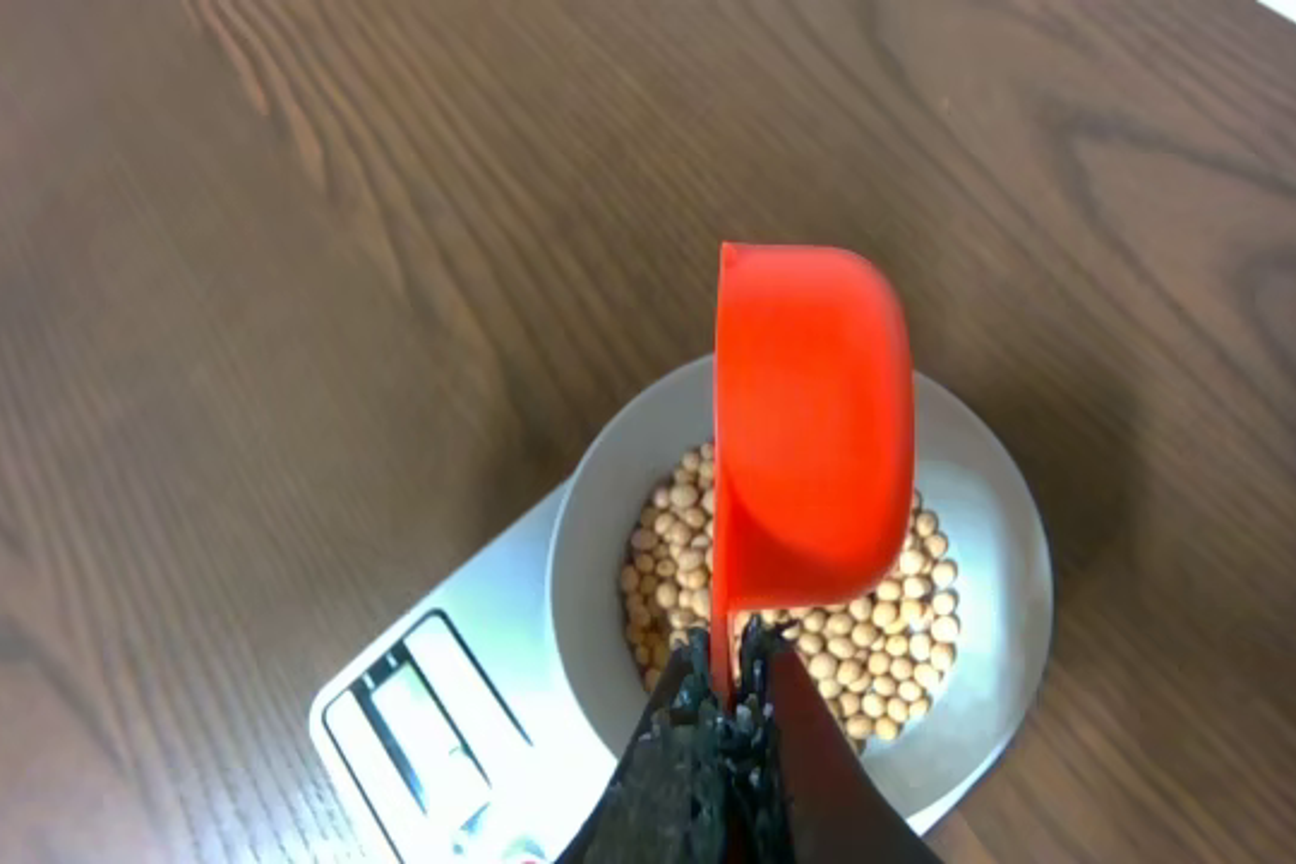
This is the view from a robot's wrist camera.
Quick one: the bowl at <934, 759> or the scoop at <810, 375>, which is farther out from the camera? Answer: The bowl.
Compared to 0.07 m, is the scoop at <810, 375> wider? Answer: No.
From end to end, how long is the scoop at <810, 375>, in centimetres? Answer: 5.1 cm.
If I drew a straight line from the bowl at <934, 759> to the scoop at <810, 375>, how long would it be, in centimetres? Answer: 12.3 cm.
